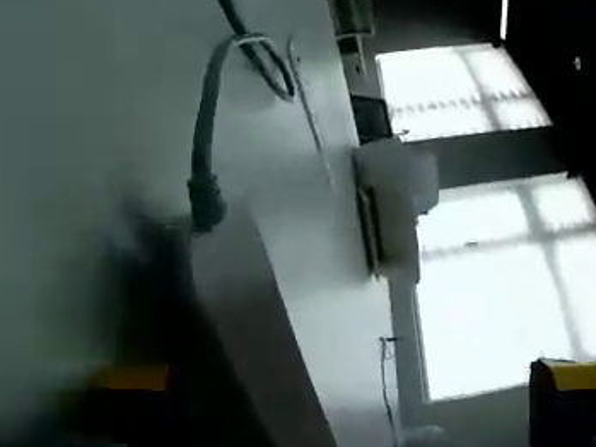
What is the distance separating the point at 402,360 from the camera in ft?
7.64

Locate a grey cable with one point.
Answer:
(205, 139)

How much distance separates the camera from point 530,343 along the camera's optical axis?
2.07 m

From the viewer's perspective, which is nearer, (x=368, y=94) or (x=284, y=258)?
(x=284, y=258)

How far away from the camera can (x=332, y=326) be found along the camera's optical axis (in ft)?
1.38

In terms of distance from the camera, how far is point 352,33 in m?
2.82

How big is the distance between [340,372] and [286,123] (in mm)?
301

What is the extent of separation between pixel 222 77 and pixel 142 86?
84mm

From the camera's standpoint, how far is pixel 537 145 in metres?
2.83

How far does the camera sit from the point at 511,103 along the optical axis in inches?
127.84

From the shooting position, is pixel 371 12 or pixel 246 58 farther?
pixel 371 12

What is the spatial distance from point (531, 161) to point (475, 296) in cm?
145.3

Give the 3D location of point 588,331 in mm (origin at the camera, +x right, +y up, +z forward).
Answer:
(2080, -863, 1919)

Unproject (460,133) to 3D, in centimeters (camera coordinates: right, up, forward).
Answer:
(158.6, 88.0, 321.0)

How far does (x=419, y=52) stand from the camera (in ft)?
13.36

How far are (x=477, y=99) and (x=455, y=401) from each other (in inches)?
119.88

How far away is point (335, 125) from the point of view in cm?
71.1

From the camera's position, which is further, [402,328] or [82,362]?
[402,328]
